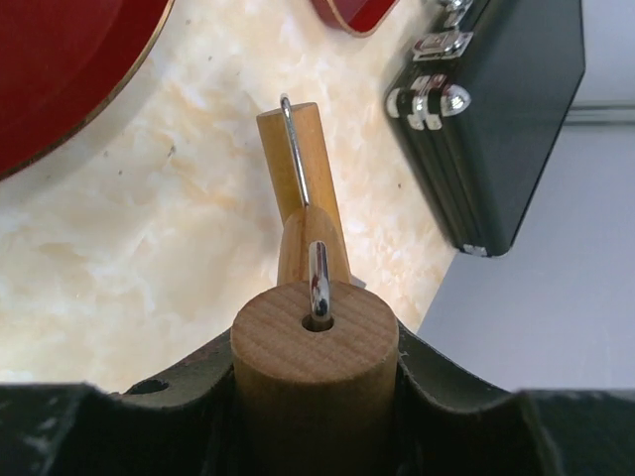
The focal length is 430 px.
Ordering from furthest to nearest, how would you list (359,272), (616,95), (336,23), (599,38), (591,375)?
(616,95)
(599,38)
(591,375)
(359,272)
(336,23)

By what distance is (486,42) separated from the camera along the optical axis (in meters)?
0.317

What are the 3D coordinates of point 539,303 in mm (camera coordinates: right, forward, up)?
(243, 459, -72)

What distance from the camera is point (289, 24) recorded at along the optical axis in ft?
0.850

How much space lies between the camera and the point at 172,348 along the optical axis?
237mm

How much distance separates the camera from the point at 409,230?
0.400 m

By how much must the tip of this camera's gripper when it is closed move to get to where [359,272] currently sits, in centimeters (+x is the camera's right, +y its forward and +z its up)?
(3.3, 20.3, -0.7)

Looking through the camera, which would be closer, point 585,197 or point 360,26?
point 360,26

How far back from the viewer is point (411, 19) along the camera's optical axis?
347 mm

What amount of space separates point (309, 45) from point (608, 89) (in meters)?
0.475

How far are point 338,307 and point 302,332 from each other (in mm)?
11

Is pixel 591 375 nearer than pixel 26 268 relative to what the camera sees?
No

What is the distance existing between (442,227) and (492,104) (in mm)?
147

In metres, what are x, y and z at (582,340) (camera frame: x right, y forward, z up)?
(0.266, 0.417, -0.103)

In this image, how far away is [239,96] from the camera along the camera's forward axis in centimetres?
24.2

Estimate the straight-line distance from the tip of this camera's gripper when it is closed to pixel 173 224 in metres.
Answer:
0.112

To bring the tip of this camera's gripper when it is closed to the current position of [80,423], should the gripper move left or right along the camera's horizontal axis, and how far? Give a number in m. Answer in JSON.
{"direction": "left", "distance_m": 0.020}

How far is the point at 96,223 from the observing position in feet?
0.651

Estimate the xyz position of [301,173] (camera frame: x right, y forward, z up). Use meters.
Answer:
(-0.007, 0.196, 0.030)

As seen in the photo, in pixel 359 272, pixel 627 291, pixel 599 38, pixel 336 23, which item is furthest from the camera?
pixel 599 38

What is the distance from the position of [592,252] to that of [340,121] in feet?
1.133

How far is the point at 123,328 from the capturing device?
0.708 ft

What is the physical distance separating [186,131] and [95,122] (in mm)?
44

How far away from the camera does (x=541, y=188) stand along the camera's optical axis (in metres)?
0.547

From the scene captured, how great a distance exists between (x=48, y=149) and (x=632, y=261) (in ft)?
1.700

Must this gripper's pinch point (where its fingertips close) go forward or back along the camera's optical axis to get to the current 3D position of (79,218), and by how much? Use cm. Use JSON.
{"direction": "forward", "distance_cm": 4.4}

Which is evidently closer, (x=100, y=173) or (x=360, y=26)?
(x=100, y=173)
